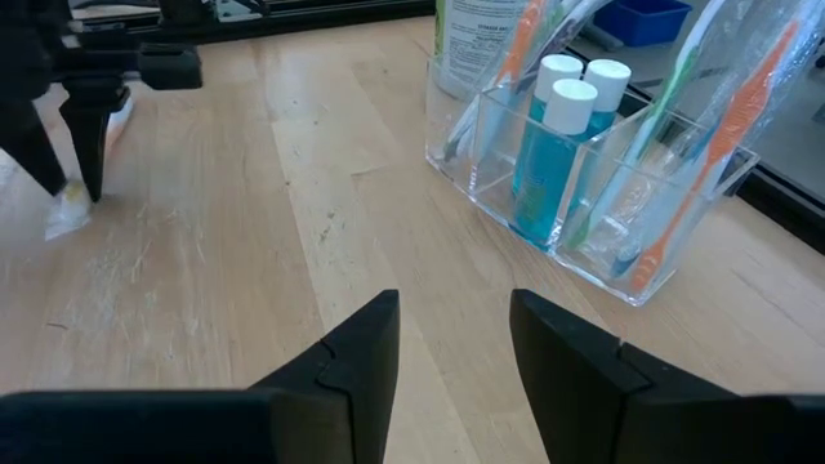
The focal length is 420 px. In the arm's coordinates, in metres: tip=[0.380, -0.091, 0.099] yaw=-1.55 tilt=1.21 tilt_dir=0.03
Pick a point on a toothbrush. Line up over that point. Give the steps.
Toothbrush: pixel (749, 102)
Going straight down, the gripper lands at: (442, 459)
Offset right in the picture ≈ 0.134 m
Offset up in the picture ≈ 0.102 m
Picture right, in the arm's axes = (cos(yaw), sin(yaw)) = (cos(-1.55), sin(-1.55)) = (0.021, -1.000)
Picture up, in the arm's axes = (-sin(yaw), cos(yaw)) = (1.000, 0.021)
Move = offset right × picture right + offset up × picture up = 0.134 × (0.021, -1.000) + 0.102 × (1.000, 0.021) = (0.105, -0.132) m
Goal = tip + move = (0.380, -0.091) + (0.105, -0.132) = (0.485, -0.223) m
Length of the move = √(0.105² + (-0.132)²) = 0.169 m
Lined up already (within 0.02 m)? 0.169 ≥ 0.02, so no
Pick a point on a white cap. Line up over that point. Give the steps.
White cap: pixel (609, 72)
Going straight down, the gripper lands at: (442, 459)
Offset right in the picture ≈ 0.092 m
Offset up in the picture ≈ 0.151 m
Picture right, in the arm's axes = (cos(yaw), sin(yaw)) = (cos(-1.55), sin(-1.55)) = (0.021, -1.000)
Picture up, in the arm's axes = (-sin(yaw), cos(yaw)) = (1.000, 0.021)
Move = offset right × picture right + offset up × picture up = 0.092 × (0.021, -1.000) + 0.151 × (1.000, 0.021) = (0.153, -0.089) m
Goal = tip + move = (0.380, -0.091) + (0.153, -0.089) = (0.533, -0.180) m
Length of the move = √(0.153² + (-0.089)²) = 0.177 m
Lined up already (within 0.02 m)? 0.177 ≥ 0.02, so no
